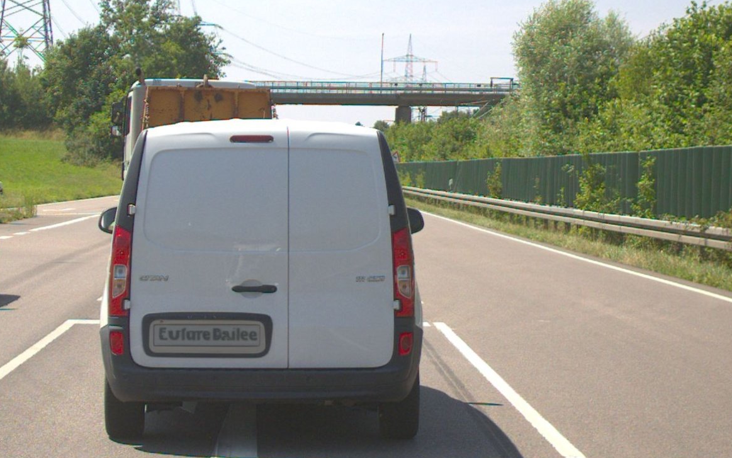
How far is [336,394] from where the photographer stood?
11300 millimetres

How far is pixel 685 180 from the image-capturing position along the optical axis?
37.6 meters

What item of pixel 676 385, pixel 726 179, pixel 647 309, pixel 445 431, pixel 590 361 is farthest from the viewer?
pixel 726 179

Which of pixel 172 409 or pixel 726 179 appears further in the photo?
pixel 726 179

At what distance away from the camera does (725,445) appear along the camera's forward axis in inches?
478

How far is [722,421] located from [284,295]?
3.49 metres

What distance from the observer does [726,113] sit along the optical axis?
45.5m

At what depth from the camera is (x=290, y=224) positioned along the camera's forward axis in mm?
11335

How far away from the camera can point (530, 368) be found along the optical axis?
16.7 m

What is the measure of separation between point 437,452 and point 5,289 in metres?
14.7

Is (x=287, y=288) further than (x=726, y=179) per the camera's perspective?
No

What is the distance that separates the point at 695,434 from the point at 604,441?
0.69m

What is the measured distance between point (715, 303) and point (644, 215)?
15246mm

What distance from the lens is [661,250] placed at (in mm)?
35625

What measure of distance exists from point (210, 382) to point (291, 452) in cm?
67

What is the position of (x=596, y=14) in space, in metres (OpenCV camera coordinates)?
(7.74, -7.14, 72.50)

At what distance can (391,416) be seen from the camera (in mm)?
12048

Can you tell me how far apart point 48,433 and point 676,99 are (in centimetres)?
3936

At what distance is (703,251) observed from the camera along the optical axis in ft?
119

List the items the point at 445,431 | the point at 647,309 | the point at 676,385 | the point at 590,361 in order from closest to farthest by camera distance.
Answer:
1. the point at 445,431
2. the point at 676,385
3. the point at 590,361
4. the point at 647,309

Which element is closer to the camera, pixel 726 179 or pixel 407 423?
pixel 407 423

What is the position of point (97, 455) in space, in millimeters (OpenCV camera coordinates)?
(-1432, 1200, 11467)

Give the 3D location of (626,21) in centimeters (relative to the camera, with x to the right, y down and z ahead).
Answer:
(885, -702, 7363)
